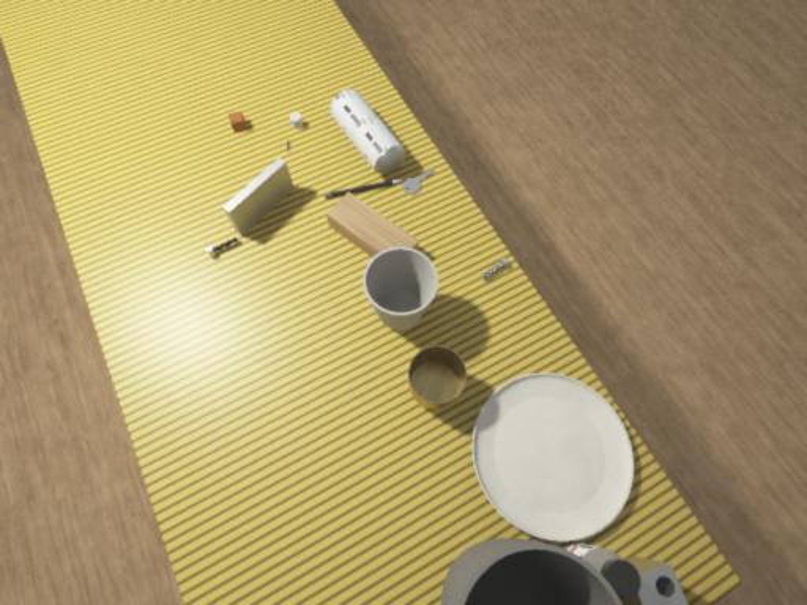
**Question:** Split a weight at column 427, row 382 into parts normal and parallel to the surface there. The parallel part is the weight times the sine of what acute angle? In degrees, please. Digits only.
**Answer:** 0

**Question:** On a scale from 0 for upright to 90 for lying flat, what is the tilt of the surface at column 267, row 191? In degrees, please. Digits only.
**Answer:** 1

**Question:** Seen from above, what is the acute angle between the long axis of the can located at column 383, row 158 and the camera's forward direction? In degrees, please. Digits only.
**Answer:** 37

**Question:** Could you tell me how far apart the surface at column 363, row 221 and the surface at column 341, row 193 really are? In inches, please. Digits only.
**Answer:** 3

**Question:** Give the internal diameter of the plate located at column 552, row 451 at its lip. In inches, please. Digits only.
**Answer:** 7

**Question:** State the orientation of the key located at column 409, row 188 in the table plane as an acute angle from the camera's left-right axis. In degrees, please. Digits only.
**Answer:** 41

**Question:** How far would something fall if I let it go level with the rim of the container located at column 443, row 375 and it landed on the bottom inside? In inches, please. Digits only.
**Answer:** 2

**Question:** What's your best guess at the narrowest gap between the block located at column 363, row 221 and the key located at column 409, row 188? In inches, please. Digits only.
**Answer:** 3

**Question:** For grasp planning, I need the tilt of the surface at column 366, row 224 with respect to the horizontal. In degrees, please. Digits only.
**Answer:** 0

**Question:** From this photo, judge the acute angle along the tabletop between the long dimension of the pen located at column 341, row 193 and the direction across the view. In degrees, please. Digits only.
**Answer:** 15

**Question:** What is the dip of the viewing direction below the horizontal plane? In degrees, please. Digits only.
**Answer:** 67

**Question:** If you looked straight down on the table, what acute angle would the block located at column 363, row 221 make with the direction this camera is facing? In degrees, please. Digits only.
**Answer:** 55

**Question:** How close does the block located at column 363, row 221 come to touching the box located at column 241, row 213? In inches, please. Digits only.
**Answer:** 3

